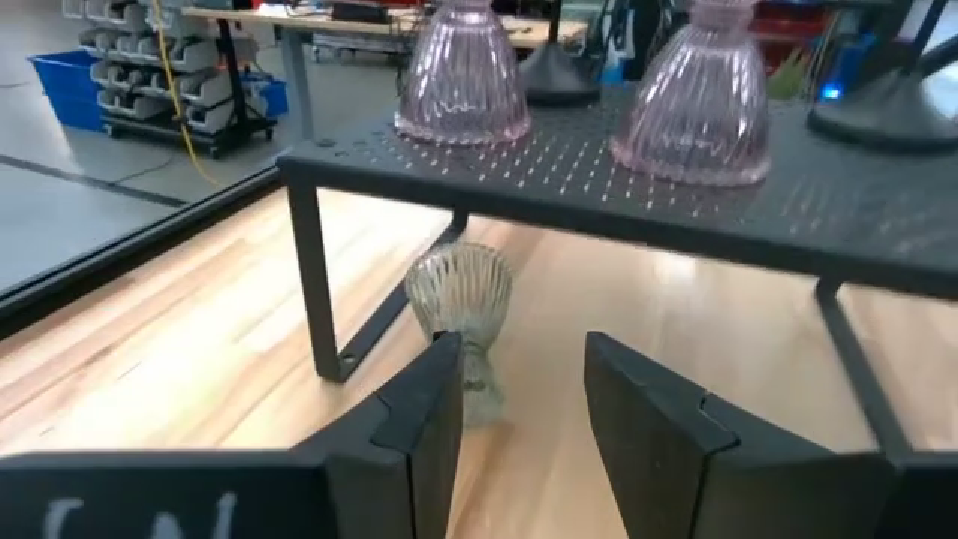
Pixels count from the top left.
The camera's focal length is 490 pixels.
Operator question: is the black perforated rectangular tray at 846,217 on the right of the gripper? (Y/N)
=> Y
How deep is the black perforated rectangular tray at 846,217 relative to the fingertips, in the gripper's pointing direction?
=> Roughly 0.078 metres ahead of the tips.
